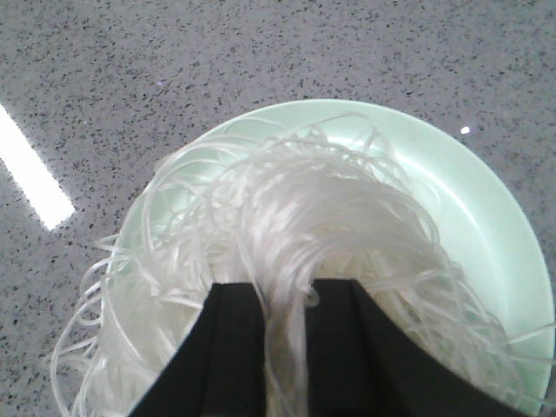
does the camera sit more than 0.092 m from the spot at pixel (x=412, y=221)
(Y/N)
Y
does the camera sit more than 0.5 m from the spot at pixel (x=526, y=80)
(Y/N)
N
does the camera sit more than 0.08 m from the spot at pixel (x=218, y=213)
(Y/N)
Y
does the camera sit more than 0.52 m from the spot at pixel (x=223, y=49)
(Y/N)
N
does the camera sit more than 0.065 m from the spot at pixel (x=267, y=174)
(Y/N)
Y
